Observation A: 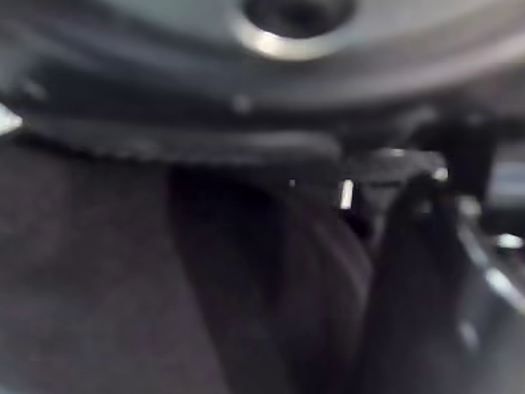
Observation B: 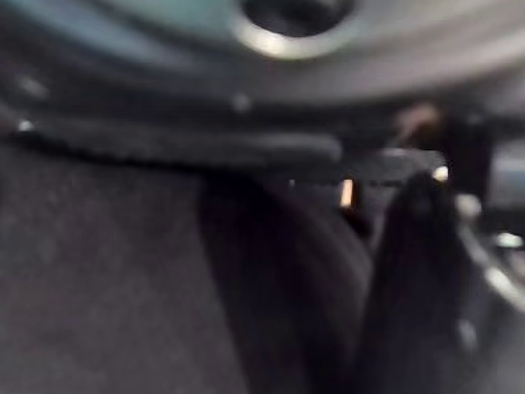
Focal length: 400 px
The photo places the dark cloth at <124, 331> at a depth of 7.0 cm.
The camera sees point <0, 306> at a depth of 6.9 cm.
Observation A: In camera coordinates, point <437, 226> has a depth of 5.2 cm.
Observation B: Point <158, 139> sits 6.5 cm from the camera.
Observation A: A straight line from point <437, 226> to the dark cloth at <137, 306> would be 4.9 cm long.
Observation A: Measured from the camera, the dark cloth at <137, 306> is 6.5 cm away.
